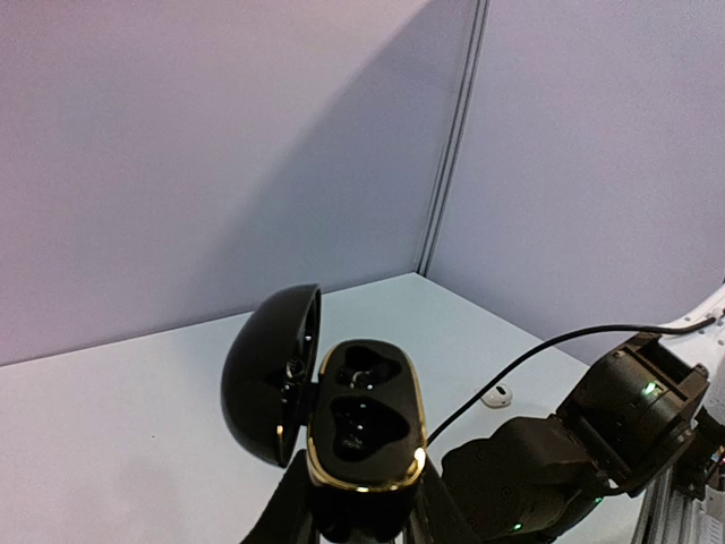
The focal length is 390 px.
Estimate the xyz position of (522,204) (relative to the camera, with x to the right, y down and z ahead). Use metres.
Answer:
(0.380, -0.142, 0.836)

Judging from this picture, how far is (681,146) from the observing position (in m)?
0.558

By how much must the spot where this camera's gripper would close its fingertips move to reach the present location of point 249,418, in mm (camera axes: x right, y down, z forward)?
(-24, -20, -17)

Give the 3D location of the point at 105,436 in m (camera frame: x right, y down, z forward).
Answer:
(-0.294, 0.198, 0.350)

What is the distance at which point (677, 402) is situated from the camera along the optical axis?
15.9 centimetres

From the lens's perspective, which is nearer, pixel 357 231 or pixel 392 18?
pixel 392 18

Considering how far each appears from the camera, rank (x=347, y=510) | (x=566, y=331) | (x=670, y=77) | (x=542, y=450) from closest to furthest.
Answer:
(x=347, y=510) < (x=542, y=450) < (x=670, y=77) < (x=566, y=331)

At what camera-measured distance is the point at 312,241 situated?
735 millimetres

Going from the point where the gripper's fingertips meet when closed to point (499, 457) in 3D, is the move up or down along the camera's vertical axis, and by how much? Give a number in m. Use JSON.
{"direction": "down", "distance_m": 0.045}

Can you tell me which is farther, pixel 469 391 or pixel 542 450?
pixel 469 391

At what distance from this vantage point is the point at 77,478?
0.286 metres

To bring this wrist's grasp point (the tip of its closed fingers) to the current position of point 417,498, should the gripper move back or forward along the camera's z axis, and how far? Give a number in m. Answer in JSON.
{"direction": "back", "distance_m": 0.023}

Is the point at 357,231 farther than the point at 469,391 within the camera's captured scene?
Yes

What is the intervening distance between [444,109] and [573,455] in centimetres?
84.5

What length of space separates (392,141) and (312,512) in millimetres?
780

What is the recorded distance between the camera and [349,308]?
2.490ft

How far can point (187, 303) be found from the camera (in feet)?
1.919

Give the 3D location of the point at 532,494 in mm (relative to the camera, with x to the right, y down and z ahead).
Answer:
(87, 115, 157)

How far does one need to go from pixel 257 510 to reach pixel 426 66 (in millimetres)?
847

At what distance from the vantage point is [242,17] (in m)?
0.454

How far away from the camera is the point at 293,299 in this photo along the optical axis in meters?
0.093

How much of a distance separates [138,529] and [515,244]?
88.7cm

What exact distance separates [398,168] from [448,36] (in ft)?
1.118

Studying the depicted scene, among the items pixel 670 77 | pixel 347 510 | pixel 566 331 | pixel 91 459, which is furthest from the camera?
pixel 566 331

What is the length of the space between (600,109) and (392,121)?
458mm

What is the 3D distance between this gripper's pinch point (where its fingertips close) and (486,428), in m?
0.484

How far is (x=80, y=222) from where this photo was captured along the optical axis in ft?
1.359
